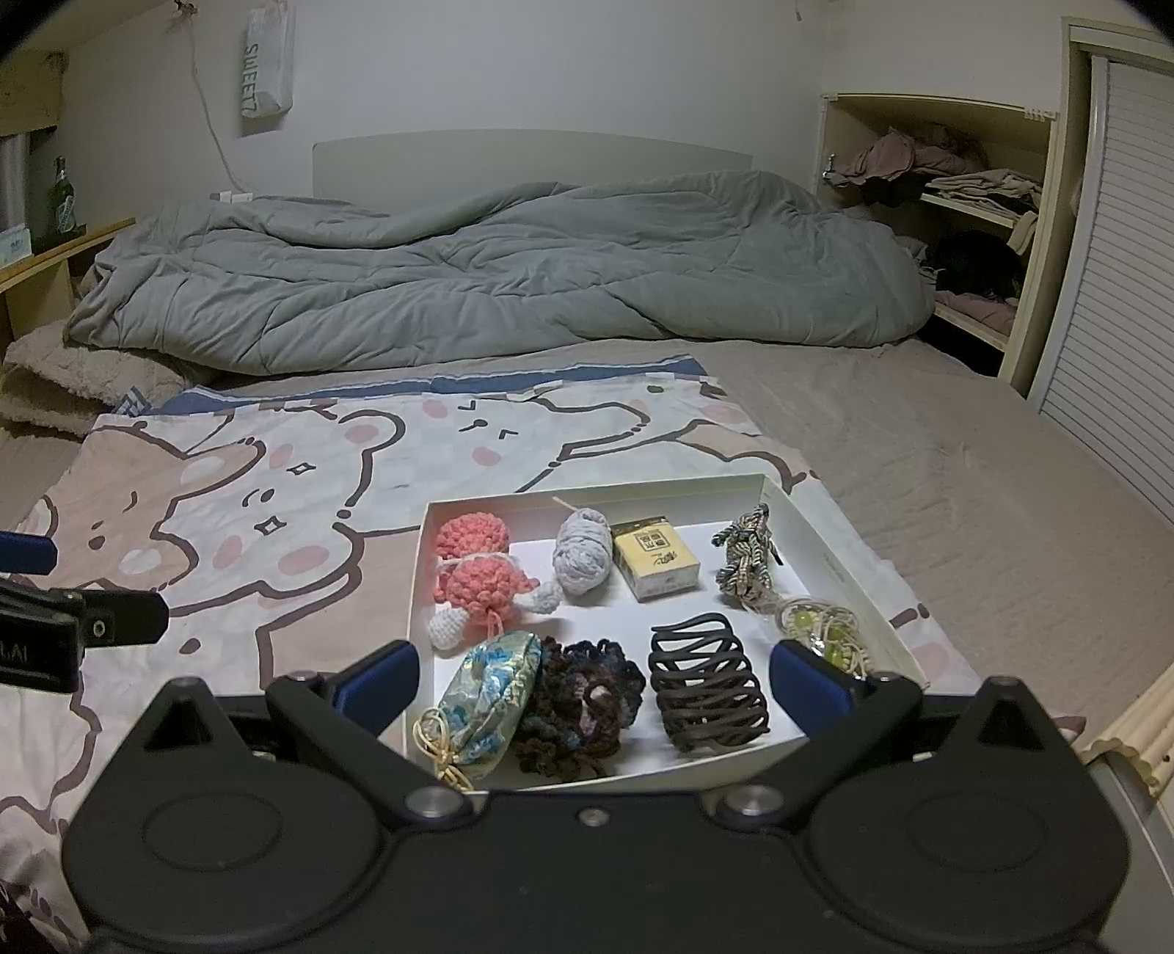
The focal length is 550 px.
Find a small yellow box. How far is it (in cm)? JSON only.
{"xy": [655, 567], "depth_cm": 42.6}
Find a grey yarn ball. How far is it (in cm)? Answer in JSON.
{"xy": [584, 555], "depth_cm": 41.6}
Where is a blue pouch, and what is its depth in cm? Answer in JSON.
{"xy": [489, 694], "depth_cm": 27.0}
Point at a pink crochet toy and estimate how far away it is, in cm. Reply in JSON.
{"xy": [478, 573], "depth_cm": 37.9}
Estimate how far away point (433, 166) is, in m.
1.114
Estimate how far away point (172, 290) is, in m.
0.666
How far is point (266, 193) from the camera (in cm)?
103.8
